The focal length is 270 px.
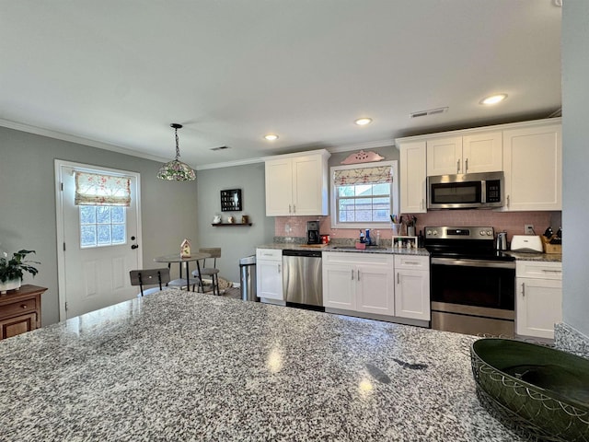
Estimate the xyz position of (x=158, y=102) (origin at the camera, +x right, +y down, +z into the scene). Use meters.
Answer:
(-1.18, -1.03, 2.34)

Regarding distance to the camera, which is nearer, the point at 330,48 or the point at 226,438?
the point at 226,438

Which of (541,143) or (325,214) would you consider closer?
(541,143)

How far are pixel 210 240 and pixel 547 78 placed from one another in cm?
493

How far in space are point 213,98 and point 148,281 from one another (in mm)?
1933

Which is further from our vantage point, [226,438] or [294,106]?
[294,106]

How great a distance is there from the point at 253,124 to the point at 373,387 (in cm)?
274

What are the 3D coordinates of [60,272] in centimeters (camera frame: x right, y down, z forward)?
(-277, 60, 318)

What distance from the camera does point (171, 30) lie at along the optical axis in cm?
148

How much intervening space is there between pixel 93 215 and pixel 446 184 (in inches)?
174

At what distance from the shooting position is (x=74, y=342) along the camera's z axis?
96 cm

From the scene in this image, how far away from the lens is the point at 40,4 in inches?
50.7

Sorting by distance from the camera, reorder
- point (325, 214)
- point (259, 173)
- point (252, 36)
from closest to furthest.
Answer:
point (252, 36) < point (325, 214) < point (259, 173)

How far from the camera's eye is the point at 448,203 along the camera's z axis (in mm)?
3068

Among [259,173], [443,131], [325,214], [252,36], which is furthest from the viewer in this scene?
[259,173]

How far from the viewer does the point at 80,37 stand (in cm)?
151

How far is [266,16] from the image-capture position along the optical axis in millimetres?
1385

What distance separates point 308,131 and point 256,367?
2.85 m

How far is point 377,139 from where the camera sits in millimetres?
3594

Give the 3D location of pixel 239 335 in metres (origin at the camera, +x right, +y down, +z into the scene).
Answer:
(-0.20, 0.43, 1.01)

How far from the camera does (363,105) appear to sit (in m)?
2.47

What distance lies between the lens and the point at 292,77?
1.97 meters

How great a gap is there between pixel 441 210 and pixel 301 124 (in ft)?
6.59
